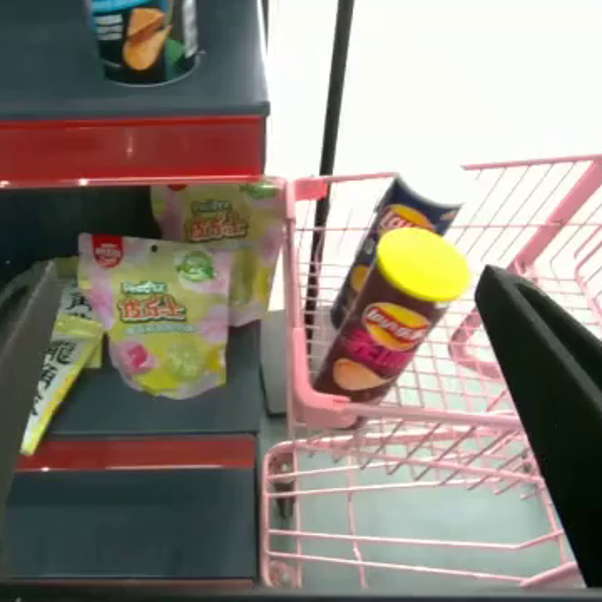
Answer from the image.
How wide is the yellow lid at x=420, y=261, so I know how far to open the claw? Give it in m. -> 0.067
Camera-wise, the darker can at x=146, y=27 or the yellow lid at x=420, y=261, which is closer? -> darker can
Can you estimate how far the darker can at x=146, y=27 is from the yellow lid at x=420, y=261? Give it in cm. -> 24.1
